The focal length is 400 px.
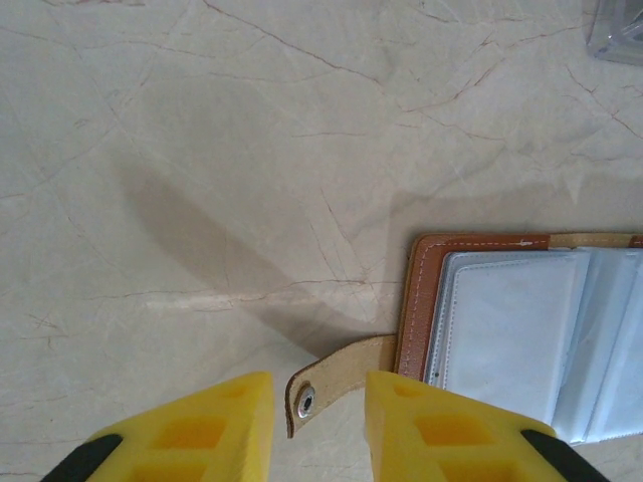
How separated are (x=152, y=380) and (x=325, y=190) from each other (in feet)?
0.284

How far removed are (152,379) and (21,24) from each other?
0.354ft

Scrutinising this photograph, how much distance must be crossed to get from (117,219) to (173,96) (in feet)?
0.128

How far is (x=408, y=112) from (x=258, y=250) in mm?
66

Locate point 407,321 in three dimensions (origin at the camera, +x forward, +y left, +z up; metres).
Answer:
(0.146, -0.034, -0.029)

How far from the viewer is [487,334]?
0.152m

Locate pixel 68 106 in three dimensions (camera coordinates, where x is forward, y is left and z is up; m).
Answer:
(0.104, 0.066, 0.036)

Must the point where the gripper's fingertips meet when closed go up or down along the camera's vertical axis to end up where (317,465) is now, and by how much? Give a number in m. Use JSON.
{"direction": "down", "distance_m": 0.057}

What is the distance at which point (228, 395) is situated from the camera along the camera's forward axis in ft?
0.253

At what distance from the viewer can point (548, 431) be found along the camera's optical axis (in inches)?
2.48

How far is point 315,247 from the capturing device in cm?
13.4

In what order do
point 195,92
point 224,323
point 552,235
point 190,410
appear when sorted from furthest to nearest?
1. point 552,235
2. point 224,323
3. point 195,92
4. point 190,410

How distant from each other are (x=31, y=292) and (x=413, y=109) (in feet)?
0.427

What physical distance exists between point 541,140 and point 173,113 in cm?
12.7

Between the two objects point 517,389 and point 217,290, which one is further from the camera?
point 517,389

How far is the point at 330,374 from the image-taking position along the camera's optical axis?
0.141 meters

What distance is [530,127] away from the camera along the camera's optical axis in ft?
0.463

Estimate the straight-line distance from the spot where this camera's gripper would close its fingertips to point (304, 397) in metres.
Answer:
0.045

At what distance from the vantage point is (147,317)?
0.126 meters

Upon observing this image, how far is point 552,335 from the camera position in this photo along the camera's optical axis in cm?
15.8

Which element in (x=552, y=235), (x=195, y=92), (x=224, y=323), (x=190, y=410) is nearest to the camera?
(x=190, y=410)

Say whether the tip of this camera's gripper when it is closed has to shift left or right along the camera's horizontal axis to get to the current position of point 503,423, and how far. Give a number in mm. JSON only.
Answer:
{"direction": "right", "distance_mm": 30}

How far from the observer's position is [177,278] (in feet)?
0.410

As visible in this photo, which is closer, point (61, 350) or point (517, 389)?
point (61, 350)

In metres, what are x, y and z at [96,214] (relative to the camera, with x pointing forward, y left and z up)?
(0.113, 0.063, 0.008)

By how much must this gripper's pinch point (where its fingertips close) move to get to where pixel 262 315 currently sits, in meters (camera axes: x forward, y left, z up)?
(0.044, 0.019, 0.010)

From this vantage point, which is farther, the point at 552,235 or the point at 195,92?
the point at 552,235
